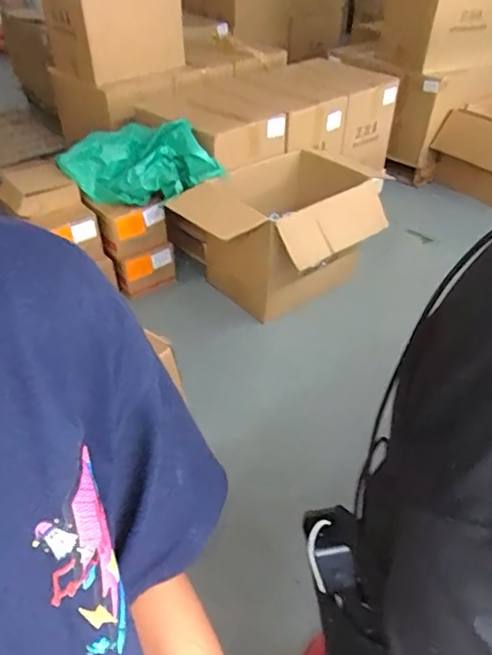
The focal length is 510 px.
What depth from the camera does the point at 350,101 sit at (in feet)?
6.136

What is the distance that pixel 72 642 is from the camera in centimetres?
23.9

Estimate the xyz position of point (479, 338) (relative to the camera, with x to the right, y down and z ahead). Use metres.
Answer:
(0.172, 0.008, 0.375)

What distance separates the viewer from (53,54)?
2221 mm

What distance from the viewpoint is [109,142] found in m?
1.674

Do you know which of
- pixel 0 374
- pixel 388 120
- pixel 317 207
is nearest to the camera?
pixel 0 374

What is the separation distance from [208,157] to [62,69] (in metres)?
1.102

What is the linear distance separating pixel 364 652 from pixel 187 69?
2.263 meters

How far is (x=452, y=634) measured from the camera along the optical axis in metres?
0.278

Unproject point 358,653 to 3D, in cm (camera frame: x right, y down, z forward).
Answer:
(11.7, 34.2, 53.1)

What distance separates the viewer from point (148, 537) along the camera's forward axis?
13.08 inches

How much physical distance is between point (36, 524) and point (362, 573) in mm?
440

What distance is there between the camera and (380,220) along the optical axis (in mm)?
1636

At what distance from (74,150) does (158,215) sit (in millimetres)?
331

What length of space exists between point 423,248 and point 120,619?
2.049 metres

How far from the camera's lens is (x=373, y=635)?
495mm

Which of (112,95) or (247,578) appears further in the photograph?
(112,95)

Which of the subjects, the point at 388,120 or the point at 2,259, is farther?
the point at 388,120

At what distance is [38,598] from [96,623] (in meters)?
0.039

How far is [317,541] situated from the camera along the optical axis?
24.05 inches

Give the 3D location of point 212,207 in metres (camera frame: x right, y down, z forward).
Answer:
(-0.102, -0.368, 1.562)

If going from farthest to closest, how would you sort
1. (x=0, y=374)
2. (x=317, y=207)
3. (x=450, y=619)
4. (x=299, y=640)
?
(x=317, y=207)
(x=299, y=640)
(x=450, y=619)
(x=0, y=374)
